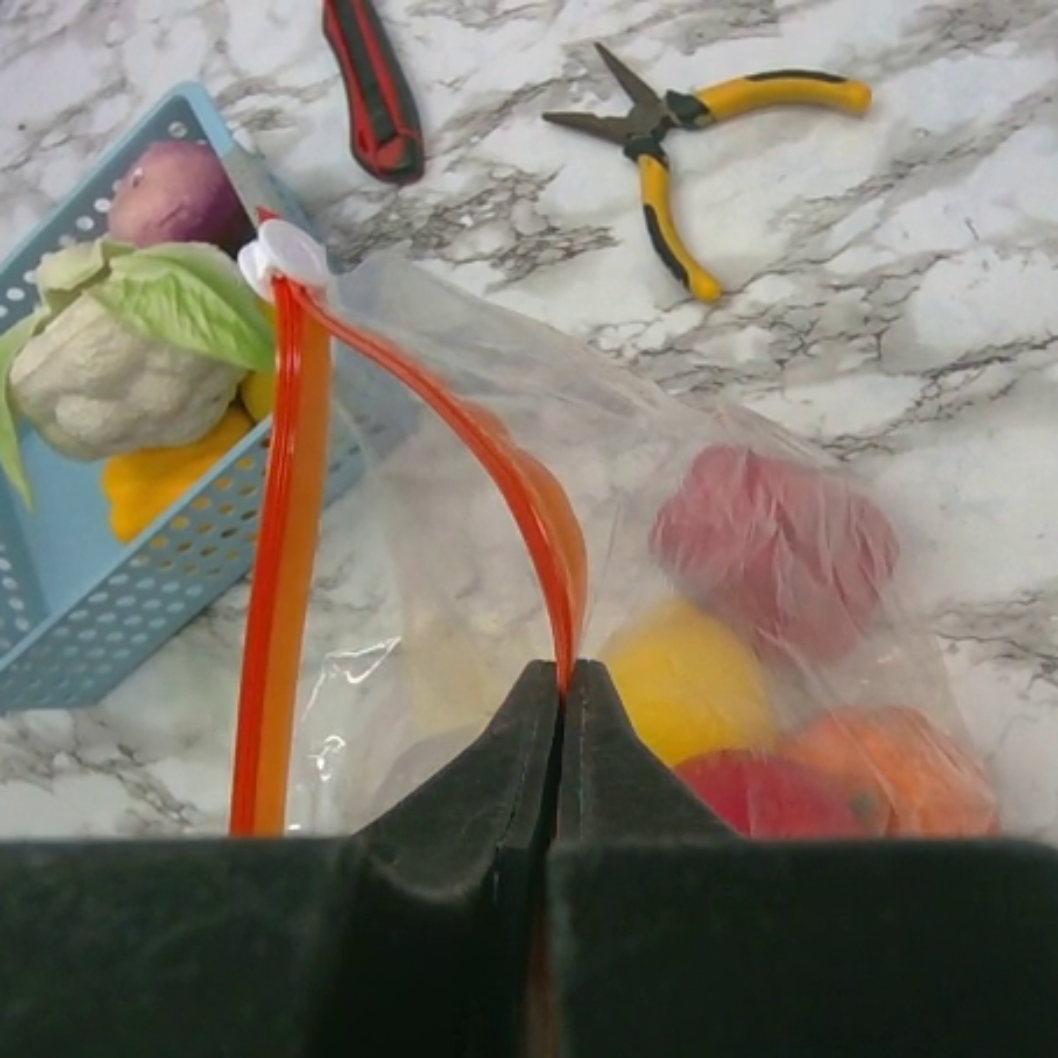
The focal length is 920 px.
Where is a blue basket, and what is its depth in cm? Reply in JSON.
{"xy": [71, 604], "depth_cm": 42.4}
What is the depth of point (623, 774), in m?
0.098
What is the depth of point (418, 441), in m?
0.465
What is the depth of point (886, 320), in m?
0.381
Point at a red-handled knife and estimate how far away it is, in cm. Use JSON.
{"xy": [381, 106], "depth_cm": 49.1}
